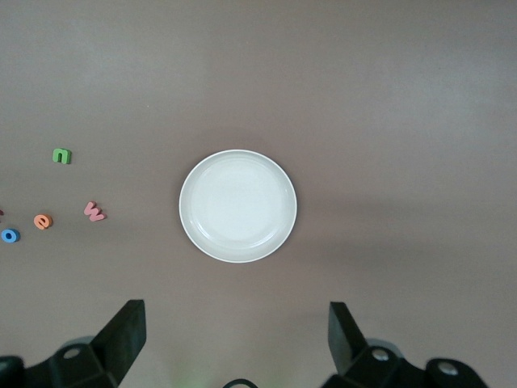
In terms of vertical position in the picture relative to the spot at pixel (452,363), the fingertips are further up.
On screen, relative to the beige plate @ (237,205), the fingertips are lower.
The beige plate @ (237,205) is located 38.7 centimeters from the end effector's fingertips.
